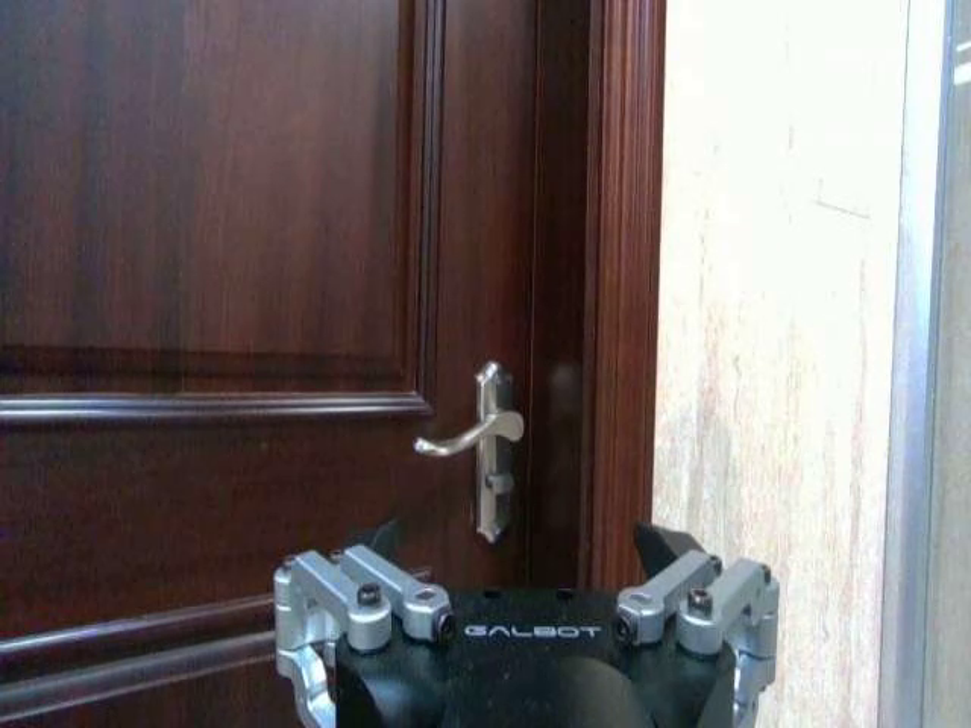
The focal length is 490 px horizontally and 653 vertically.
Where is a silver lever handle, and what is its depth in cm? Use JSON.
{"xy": [504, 423], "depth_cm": 49.7}
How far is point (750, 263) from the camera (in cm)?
58.1
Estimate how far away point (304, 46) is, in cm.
45.3
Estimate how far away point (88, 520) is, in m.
0.39
